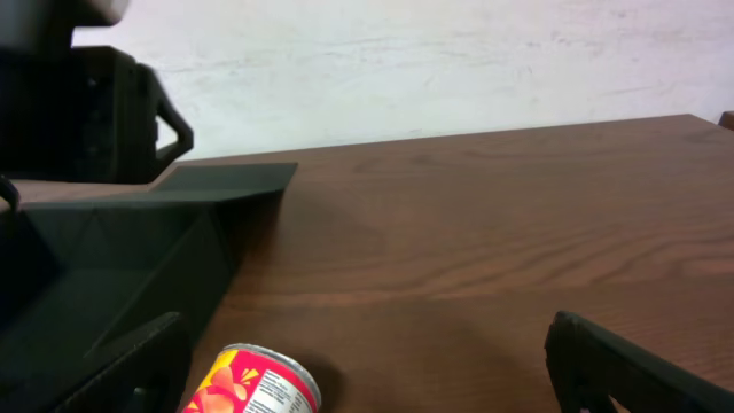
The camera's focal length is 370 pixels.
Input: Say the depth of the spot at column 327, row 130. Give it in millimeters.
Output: around 608mm
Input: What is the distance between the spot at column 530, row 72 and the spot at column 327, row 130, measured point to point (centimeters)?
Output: around 33.0cm
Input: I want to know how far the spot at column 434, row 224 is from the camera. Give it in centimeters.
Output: around 40.7cm
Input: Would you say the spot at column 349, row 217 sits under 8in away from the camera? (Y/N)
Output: N
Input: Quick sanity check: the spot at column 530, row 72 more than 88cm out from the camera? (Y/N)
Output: N
